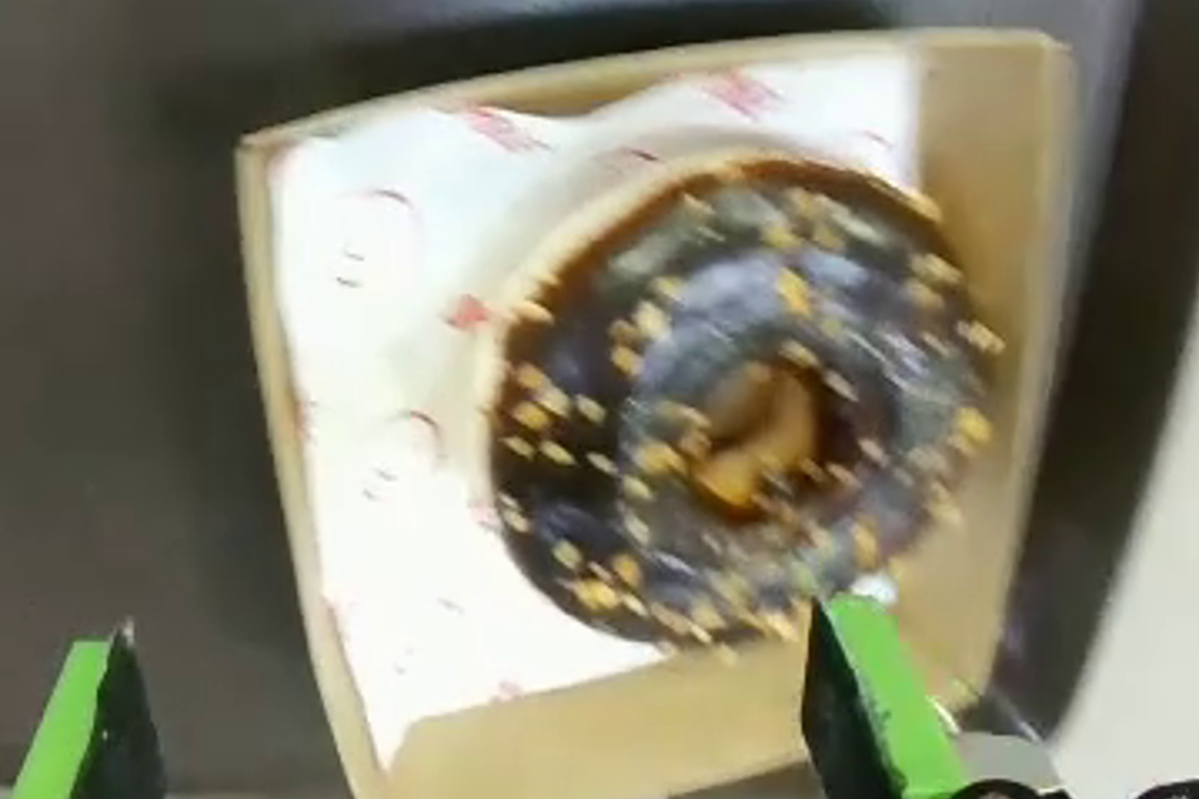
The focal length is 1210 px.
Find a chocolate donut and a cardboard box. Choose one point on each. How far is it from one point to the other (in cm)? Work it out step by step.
Chocolate donut: at (736, 392), depth ~ 20.0 cm
Cardboard box: at (693, 723), depth ~ 23.6 cm
Offset across the image ~ 7.4 cm
Depth offset = 23.6 - 20.0 = 3.6 cm
Distance = sqrt(offset across the image**2 + depth offset**2) = sqrt(7.4**2 + 3.6**2) = 8.2 cm
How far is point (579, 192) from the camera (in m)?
0.198
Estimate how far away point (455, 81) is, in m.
0.203
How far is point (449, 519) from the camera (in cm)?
20.8
